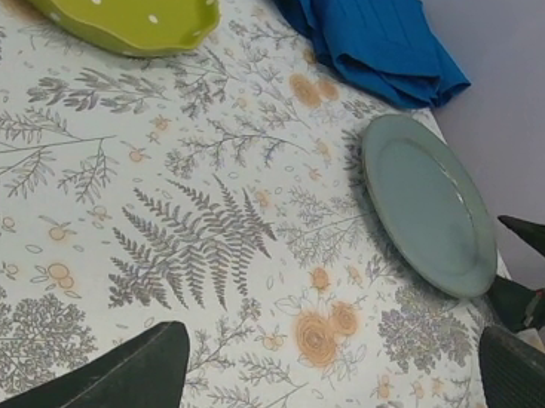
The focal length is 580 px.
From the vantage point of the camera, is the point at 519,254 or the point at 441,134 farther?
the point at 441,134

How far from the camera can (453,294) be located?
57.1 cm

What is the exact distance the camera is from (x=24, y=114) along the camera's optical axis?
0.382 m

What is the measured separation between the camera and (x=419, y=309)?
1.792ft

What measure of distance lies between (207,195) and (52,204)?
0.116 m

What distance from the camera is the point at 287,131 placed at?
0.545 metres

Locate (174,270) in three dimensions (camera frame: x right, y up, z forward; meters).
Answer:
(-0.064, -0.045, 0.394)

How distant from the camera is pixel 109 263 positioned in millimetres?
366

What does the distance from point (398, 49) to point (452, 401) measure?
39.8 centimetres

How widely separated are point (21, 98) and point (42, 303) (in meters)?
0.136

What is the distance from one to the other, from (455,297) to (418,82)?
0.266 m

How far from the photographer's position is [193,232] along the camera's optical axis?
42.0 cm

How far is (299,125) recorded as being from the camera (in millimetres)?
562

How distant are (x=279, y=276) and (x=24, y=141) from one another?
197 mm

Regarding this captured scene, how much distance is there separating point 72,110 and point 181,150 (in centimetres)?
8.1

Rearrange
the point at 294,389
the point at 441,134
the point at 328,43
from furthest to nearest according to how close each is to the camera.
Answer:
1. the point at 441,134
2. the point at 328,43
3. the point at 294,389

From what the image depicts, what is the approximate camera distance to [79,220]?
0.369m

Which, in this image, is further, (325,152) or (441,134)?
(441,134)

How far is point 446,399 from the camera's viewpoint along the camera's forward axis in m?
0.506

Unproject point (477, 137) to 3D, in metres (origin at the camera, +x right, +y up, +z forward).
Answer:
(0.274, 0.089, 0.767)

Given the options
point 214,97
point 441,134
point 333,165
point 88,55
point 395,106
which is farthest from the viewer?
point 441,134

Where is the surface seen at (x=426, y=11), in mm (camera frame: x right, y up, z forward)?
(214, 265, 815)

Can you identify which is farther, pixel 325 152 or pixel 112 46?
pixel 325 152
